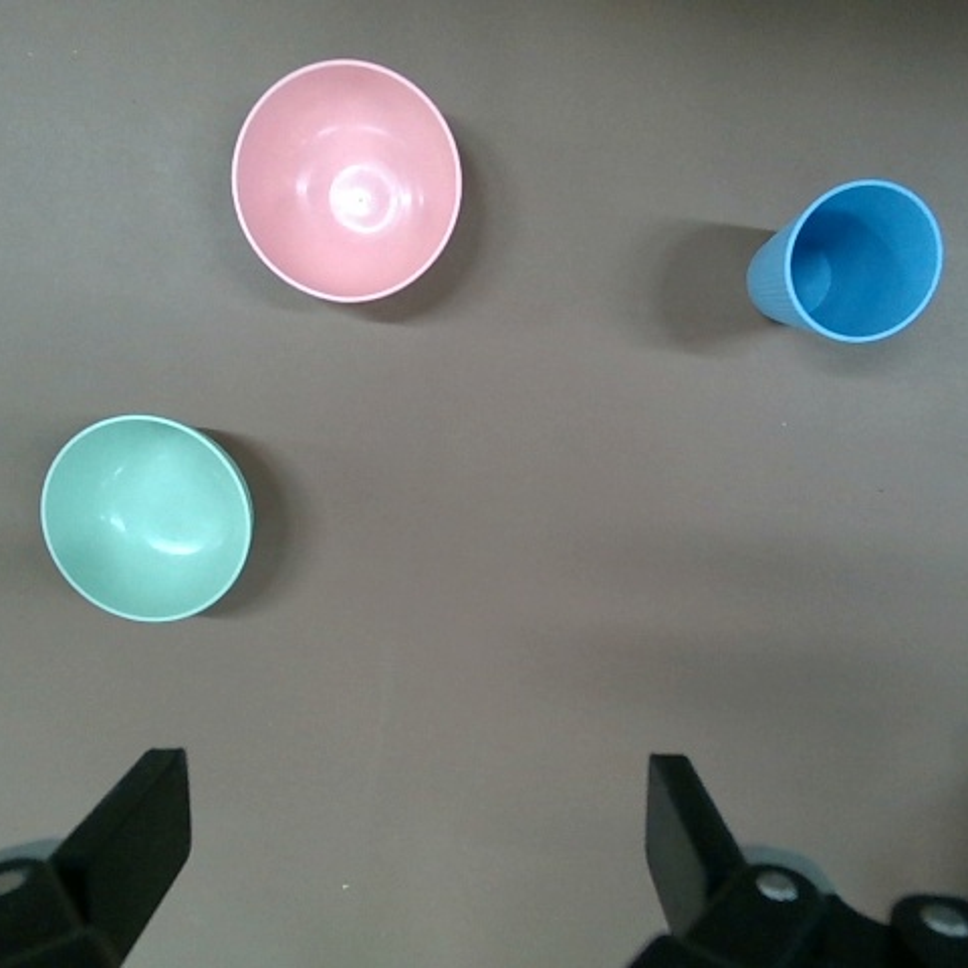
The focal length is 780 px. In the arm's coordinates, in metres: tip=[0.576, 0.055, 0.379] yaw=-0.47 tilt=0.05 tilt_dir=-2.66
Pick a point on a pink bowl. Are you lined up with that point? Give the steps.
Pink bowl: at (347, 176)
Going straight down, the gripper lands at: (471, 488)
Gap right in the image ≈ -0.076 m
Gap up in the image ≈ 0.205 m
Image right, in the arm's axes = (cos(yaw), sin(yaw)) = (cos(-0.47), sin(-0.47)) = (0.892, -0.453)
Image up, in the arm's axes = (-sin(yaw), cos(yaw)) = (0.453, 0.892)
Move = gap right × image right + gap up × image up = -0.076 × (0.892, -0.453) + 0.205 × (0.453, 0.892) = (0.025, 0.217) m
New position = tip + move = (0.576, 0.055) + (0.025, 0.217) = (0.601, 0.272) m
Distance to move = √(0.025² + 0.217²) = 0.218 m
Lined up (within 0.02 m)? 0.218 ≥ 0.02, so no
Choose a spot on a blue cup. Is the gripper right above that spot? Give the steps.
Blue cup: at (850, 271)
Going straight down, the gripper lands at: (471, 488)
Gap right in the image ≈ 0.239 m
Gap up in the image ≈ 0.141 m
Image right, in the arm's axes = (cos(yaw), sin(yaw)) = (cos(-0.47), sin(-0.47)) = (0.892, -0.453)
Image up, in the arm's axes = (-sin(yaw), cos(yaw)) = (0.453, 0.892)
Move = gap right × image right + gap up × image up = 0.239 × (0.892, -0.453) + 0.141 × (0.453, 0.892) = (0.277, 0.018) m
New position = tip + move = (0.576, 0.055) + (0.277, 0.018) = (0.853, 0.073) m
Distance to move = √(0.277² + 0.018²) = 0.278 m
Lined up (within 0.02 m)? 0.278 ≥ 0.02, so no
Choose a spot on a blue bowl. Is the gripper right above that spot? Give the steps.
Blue bowl: at (146, 505)
Going straight down, the gripper lands at: (471, 488)
Gap right in the image ≈ -0.228 m
Gap up in the image ≈ -0.009 m
Image right, in the arm's axes = (cos(yaw), sin(yaw)) = (cos(-0.47), sin(-0.47)) = (0.892, -0.453)
Image up, in the arm's axes = (-sin(yaw), cos(yaw)) = (0.453, 0.892)
Move = gap right × image right + gap up × image up = -0.228 × (0.892, -0.453) + (-0.009) × (0.453, 0.892) = (-0.207, 0.095) m
New position = tip + move = (0.576, 0.055) + (-0.207, 0.095) = (0.369, 0.150) m
Distance to move = √((-0.207)² + 0.095²) = 0.228 m
Lined up (within 0.02 m)? 0.228 ≥ 0.02, so no
